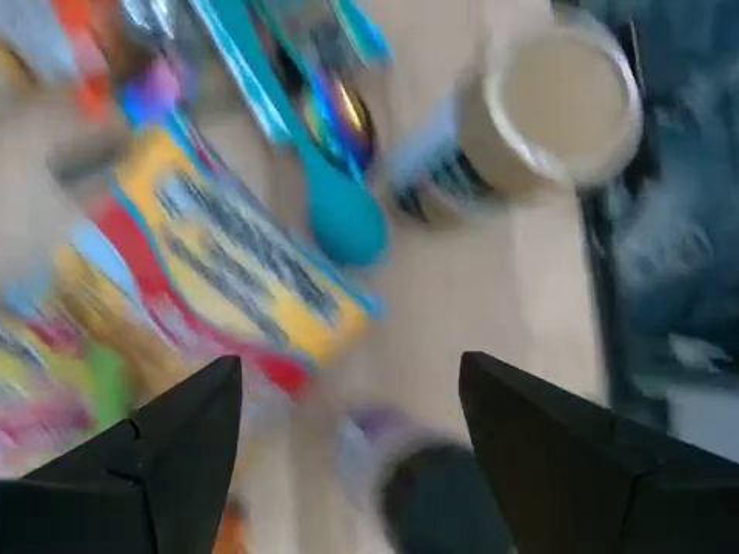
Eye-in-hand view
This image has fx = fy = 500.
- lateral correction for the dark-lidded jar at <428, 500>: right
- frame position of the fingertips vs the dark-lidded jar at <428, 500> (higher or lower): higher
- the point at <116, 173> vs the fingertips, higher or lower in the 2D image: higher
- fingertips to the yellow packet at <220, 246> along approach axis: 12 centimeters
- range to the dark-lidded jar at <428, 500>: 16 centimeters
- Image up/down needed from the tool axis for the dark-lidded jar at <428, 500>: down
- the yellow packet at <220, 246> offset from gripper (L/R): left by 5 centimeters
